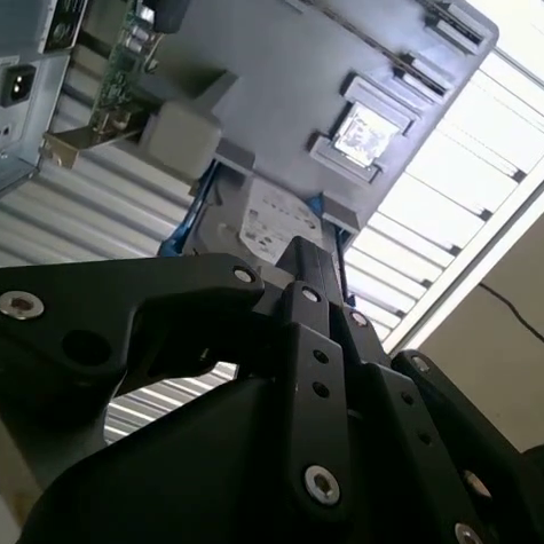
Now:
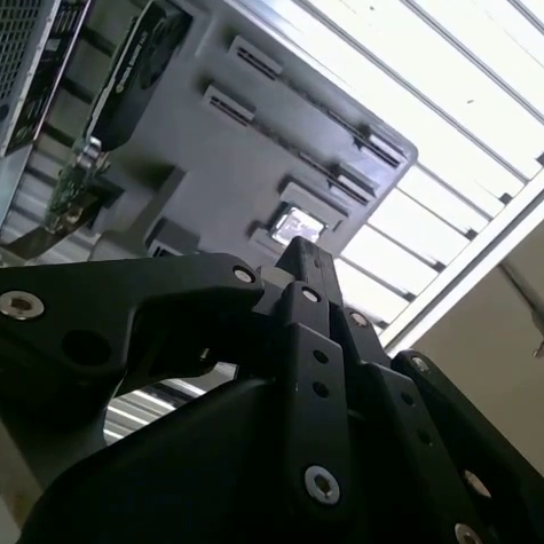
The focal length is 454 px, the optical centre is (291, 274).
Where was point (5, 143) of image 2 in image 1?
[43, 36]
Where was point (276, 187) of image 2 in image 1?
[338, 87]
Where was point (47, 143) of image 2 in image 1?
[85, 56]
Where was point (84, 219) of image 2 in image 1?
[132, 127]
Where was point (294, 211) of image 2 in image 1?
[361, 112]
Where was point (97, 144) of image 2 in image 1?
[149, 20]
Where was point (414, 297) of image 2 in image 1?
[489, 215]
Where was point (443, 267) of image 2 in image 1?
[523, 176]
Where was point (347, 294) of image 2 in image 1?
[416, 216]
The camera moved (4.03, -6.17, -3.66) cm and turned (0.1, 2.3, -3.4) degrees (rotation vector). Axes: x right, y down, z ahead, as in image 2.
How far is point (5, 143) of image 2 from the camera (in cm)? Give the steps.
Same point in image 1: (43, 36)
Lens distortion: small
Corrected for the turn = (43, 36) rotated by (-0.1, -2.3, 3.4) degrees = (34, 17)
Disparity in y = 17 − 143 = -126 px
Pixels from centre = 17 − 274 = -257 px
Depth = (focal length × move down − pixels from centre × move ahead) ÷ disparity = (454 × (-6.17) − (-257) × (-3.66)) ÷ (-126) = (-2801.18 − 940.62) ÷ (-126) = -3741.8 ÷ (-126) = 29.7 cm
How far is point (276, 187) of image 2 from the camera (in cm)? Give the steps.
Same point in image 1: (338, 87)
Lens distortion: small
Corrected for the turn = (338, 87) rotated by (-0.1, -2.3, 3.4) degrees = (331, 91)
Disparity in y = 91 − 187 = -96 px
Pixels from centre = 91 − 274 = -183 px
Depth = (focal length × move down − pixels from centre × move ahead) ÷ disparity = (454 × (-6.17) − (-183) × (-3.66)) ÷ (-96) = (-2801.18 − 669.78) ÷ (-96) = -3470.96 ÷ (-96) = 36.2 cm
